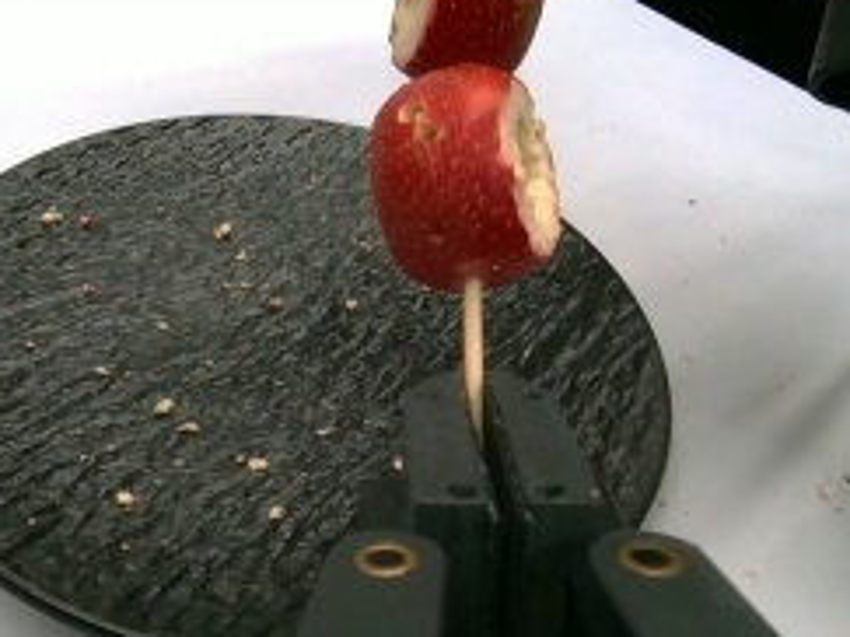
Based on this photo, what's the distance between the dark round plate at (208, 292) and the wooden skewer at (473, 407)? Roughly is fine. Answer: It comes to 15 centimeters.
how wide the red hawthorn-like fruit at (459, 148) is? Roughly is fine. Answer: Just about 2 centimeters.
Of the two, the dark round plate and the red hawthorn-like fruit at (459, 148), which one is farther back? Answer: The dark round plate lies farther out.
